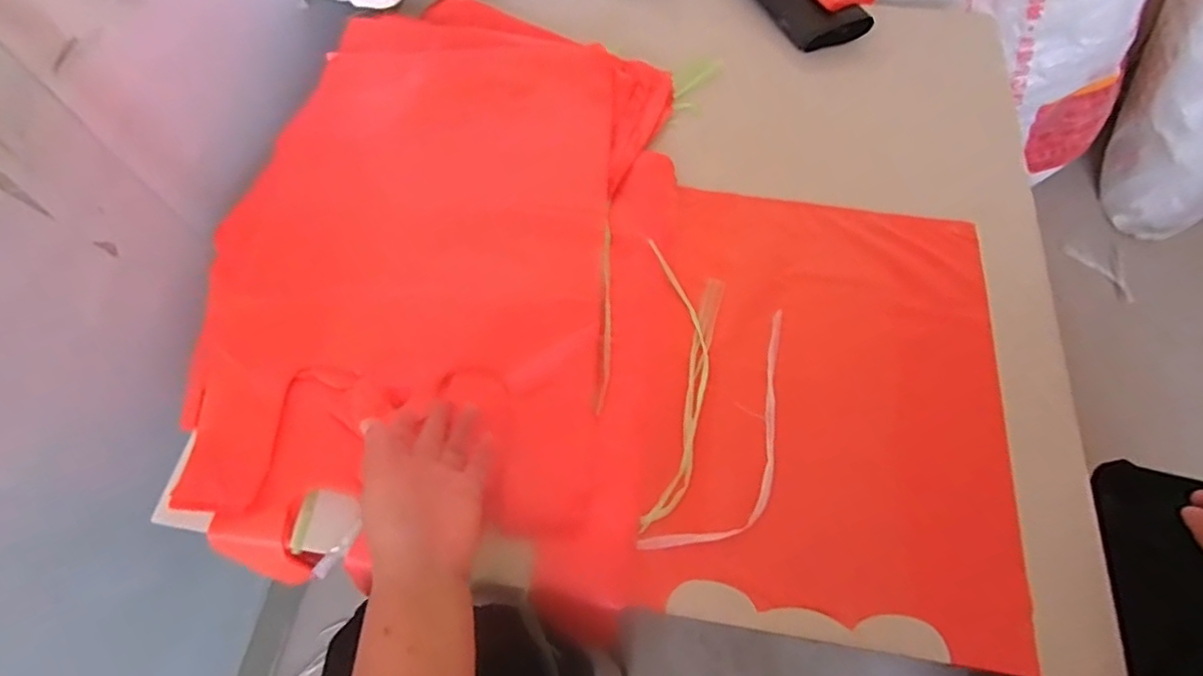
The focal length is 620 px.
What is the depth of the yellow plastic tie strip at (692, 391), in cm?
58.6
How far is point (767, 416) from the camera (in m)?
0.553
